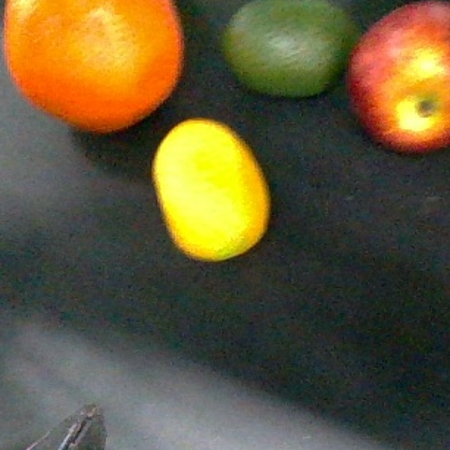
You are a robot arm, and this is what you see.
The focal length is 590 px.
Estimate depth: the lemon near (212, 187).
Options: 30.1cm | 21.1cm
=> 30.1cm
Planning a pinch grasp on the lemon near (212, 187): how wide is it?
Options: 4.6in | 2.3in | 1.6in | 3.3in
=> 2.3in
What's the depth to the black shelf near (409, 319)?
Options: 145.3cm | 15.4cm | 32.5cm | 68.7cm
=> 32.5cm
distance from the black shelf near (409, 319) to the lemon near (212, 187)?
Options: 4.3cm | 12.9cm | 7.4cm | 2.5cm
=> 12.9cm
